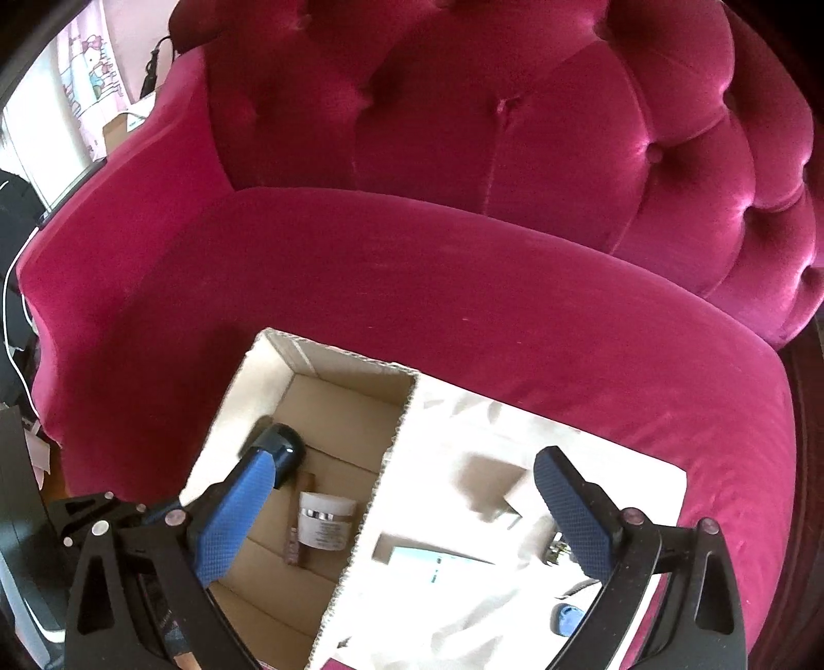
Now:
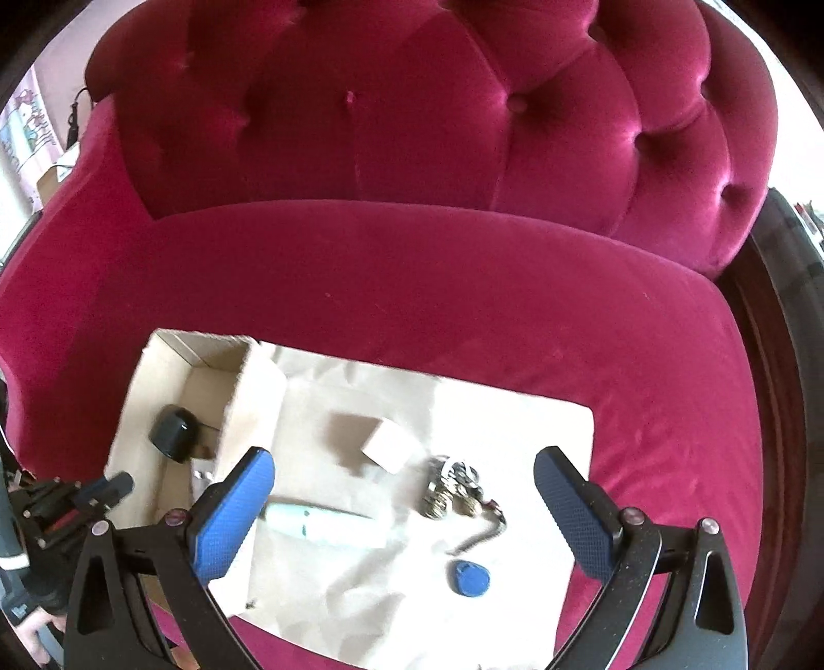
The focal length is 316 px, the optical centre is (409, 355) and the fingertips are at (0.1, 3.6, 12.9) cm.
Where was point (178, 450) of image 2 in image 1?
[280, 476]
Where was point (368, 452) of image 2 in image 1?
[511, 501]
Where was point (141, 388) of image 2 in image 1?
[238, 393]
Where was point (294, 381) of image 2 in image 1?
[430, 413]
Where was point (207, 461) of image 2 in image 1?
[325, 499]
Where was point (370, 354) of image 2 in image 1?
[509, 394]
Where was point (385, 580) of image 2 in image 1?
[493, 623]
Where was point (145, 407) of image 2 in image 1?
[238, 416]
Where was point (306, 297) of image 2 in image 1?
[439, 316]
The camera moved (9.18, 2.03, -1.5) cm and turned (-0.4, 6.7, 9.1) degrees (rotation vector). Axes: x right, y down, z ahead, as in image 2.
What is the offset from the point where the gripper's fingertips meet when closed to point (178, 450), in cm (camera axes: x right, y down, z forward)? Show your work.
In image 1: (280, 476)
Lens distortion: too large to triangulate
Depth by eye ≈ 20.1 cm
Right of the camera ≈ -19.2 cm
Down from the camera ≈ 7.9 cm
From the fingertips = (right, down, depth) − fingertips = (-19.2, 7.9, 20.1) − (0.1, 3.6, 12.9) = (-19.3, 4.3, 7.2) cm
Is that point where the fingertips would close? no
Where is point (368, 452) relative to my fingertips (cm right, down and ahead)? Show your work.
In image 1: (511, 501)
Lens distortion: too large to triangulate
Depth by eye ≈ 21.5 cm
Right of the camera ≈ -2.9 cm
Down from the camera ≈ 6.8 cm
From the fingertips = (right, down, depth) − fingertips = (-2.9, 6.8, 21.5) − (0.1, 3.6, 12.9) = (-3.0, 3.2, 8.6) cm
Is that point where the fingertips would close? no
